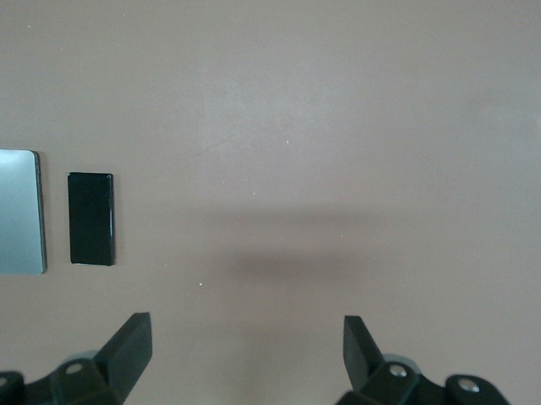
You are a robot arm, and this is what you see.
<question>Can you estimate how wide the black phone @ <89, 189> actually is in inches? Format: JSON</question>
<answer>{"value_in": 3.0}</answer>
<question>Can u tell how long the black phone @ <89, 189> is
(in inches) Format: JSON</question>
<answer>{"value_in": 6.1}</answer>
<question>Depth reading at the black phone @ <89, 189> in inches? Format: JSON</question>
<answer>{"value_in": 21.4}</answer>
